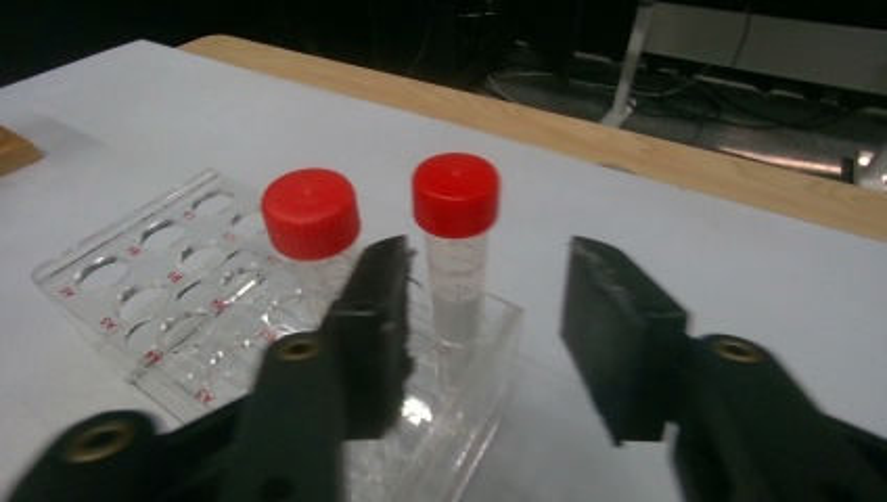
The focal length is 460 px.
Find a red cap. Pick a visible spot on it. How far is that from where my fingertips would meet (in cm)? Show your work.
Where the fingertips would meet: at (478, 277), depth ~ 11.2 cm
Red cap: at (308, 201), depth ~ 9.8 cm
Forward = object depth - fingertip depth = 9.8 - 11.2 = -1.4 cm
Right of the fingertips ~ -3.8 cm
Down from the fingertips ~ -1.7 cm
Distance = sqrt(forward**2 + right**2 + down**2) = sqrt((-1.4)**2 + (-3.8)**2 + (-1.7)**2) = 4.4 cm
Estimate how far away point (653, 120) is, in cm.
162.3
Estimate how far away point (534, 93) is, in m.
1.81
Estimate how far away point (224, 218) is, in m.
0.18
